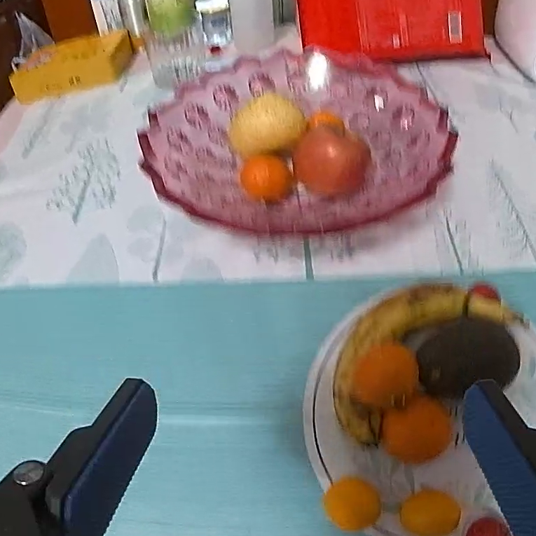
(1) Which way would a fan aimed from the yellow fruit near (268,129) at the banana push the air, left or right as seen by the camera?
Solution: right
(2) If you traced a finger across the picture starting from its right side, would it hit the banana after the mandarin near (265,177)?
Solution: no
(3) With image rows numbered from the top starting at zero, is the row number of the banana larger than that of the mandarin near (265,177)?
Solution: yes
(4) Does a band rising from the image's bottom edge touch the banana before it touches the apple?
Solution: yes
